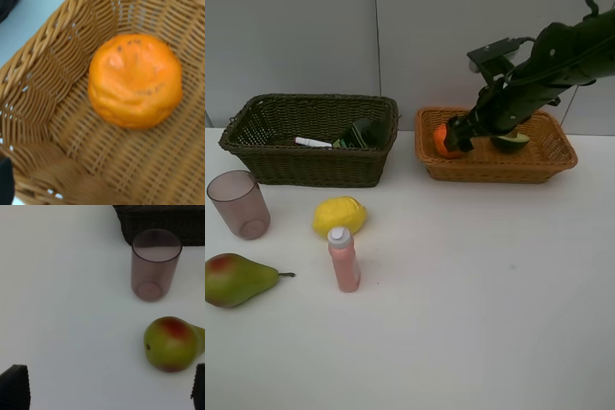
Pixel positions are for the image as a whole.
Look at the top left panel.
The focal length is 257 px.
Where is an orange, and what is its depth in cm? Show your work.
Pixel: (135, 81)
Edge pixels: (132, 128), (139, 33)
Span in pixels = √((139 - 132)² + (128 - 33)²) = 95 px
Physical span ≈ 6.7 cm
Distance = focal length × physical span / span in pixels = 257 × 6.7 / 95 = 18.1 cm
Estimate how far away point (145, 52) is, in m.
0.17
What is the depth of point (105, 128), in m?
0.21
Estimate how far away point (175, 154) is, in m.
0.21
